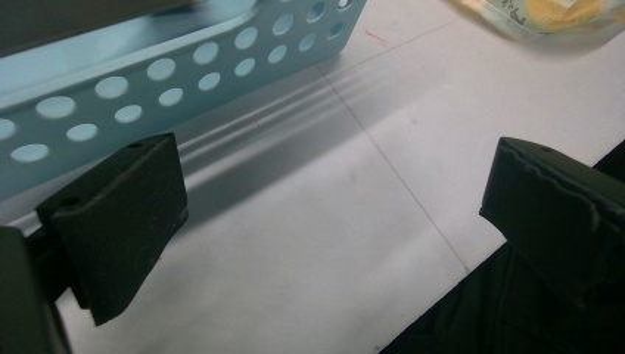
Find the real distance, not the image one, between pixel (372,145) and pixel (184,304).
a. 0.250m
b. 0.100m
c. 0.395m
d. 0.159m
b.
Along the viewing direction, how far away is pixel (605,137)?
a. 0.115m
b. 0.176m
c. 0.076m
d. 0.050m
b.
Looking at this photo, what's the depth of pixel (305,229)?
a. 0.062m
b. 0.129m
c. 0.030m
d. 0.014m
b.
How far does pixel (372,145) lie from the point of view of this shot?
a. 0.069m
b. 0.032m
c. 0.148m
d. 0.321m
c.
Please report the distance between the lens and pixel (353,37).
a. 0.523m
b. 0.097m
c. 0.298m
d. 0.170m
d.
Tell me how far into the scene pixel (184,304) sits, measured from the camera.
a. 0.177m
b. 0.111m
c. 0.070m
b.
